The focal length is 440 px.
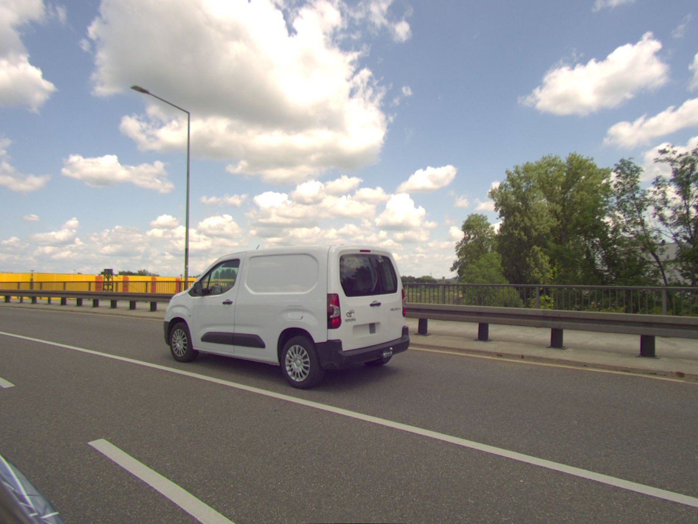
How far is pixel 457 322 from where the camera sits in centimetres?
519

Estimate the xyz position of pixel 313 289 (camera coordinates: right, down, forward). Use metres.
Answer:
(-0.44, 0.33, 5.32)

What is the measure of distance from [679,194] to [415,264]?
3612cm

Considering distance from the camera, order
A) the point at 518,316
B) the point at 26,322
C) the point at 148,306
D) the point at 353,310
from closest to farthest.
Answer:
the point at 353,310
the point at 518,316
the point at 26,322
the point at 148,306

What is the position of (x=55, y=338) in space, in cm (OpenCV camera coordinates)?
(-679, 173, 1025)

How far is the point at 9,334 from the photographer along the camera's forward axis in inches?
443

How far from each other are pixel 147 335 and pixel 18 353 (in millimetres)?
2533

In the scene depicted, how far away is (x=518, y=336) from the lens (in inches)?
347

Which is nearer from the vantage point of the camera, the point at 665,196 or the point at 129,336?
the point at 129,336

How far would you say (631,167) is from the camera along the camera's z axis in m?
32.9

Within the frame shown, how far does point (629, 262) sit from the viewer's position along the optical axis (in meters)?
34.5

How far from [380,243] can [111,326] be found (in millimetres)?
10634

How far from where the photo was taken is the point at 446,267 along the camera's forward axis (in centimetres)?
511

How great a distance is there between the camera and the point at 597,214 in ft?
118

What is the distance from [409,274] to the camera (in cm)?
459

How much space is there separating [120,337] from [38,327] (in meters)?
4.05

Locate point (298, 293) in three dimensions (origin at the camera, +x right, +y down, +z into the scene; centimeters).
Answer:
(-63, 38, 544)

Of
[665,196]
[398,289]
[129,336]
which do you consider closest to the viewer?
[398,289]

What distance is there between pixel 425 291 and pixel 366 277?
67 centimetres

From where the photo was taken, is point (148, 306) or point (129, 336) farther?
point (148, 306)

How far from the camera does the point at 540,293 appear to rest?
10.1 metres

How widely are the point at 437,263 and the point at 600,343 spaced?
4.96 meters

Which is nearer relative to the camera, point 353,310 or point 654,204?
point 353,310
